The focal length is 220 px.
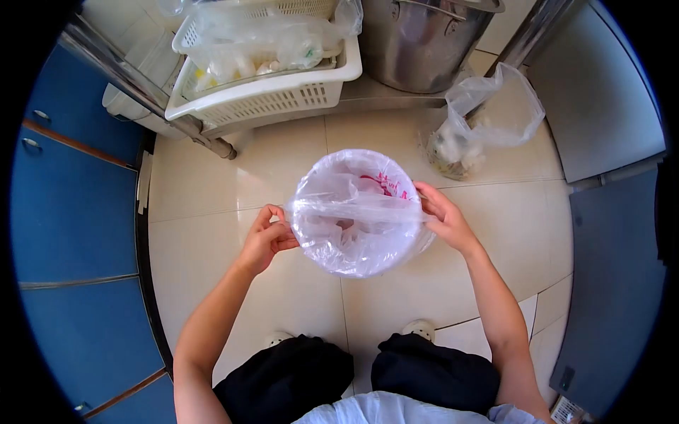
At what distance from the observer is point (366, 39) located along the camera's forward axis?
1.094ft

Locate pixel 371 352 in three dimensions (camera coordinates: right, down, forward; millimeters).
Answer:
(76, 379, 492)

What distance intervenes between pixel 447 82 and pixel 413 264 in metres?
0.464

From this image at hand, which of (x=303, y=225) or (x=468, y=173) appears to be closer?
(x=303, y=225)

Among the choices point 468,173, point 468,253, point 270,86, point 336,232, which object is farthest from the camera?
point 468,173

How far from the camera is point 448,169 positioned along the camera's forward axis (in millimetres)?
495

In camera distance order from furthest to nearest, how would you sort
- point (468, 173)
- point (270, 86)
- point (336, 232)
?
point (468, 173) → point (336, 232) → point (270, 86)

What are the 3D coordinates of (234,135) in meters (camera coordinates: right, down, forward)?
(-0.329, -0.230, 0.570)

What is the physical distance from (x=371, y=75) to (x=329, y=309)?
62.5 cm

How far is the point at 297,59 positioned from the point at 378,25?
0.203 m

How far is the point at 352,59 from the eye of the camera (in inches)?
10.41

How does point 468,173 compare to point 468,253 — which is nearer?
point 468,253

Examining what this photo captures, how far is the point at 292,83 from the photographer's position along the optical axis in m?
0.259

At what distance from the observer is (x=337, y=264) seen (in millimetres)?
336

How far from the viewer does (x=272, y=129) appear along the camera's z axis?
58.9 centimetres

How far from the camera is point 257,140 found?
608 mm

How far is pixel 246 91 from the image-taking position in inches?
10.26

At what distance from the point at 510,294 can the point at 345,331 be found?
432 mm

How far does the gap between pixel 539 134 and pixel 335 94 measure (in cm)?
77.2

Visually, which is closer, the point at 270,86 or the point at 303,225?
the point at 270,86

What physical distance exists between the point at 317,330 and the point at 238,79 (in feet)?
2.053

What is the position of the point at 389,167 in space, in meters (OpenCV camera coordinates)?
(0.079, -0.076, 0.364)

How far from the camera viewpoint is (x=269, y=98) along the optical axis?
13.05 inches
